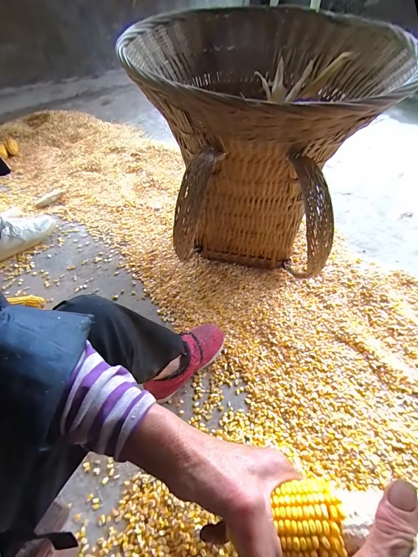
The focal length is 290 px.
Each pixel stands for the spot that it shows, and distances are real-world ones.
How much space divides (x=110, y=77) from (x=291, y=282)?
216.0cm

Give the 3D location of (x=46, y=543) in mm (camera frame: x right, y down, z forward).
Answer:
(-222, 364, 380)

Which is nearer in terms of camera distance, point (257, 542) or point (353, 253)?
point (257, 542)

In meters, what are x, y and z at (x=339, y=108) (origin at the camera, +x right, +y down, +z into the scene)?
(0.198, -0.256, 0.446)

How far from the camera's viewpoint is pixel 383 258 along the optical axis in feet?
3.382

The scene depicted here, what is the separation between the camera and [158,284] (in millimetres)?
908

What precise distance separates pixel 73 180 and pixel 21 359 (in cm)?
118.8

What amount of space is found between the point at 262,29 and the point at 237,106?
0.591 metres

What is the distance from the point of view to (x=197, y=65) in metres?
0.884

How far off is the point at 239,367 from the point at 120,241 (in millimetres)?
607

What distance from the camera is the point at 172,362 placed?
0.611 m

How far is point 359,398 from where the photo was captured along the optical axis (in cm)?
67.9

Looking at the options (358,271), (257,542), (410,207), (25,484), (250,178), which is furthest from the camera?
(410,207)

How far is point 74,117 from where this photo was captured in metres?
1.585

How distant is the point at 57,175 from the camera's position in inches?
49.43

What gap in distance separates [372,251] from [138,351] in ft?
3.205

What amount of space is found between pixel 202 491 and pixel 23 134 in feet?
5.908

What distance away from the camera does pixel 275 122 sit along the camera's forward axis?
0.460 m

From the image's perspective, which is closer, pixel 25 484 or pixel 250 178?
pixel 25 484

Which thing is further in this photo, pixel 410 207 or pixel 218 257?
pixel 410 207

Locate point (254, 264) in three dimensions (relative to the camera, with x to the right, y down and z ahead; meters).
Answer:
(0.153, -0.043, 0.958)

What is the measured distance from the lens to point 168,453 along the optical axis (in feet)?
0.702

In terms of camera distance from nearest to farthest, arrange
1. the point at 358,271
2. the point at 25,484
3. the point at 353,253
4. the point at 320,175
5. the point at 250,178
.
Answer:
the point at 25,484
the point at 320,175
the point at 250,178
the point at 358,271
the point at 353,253
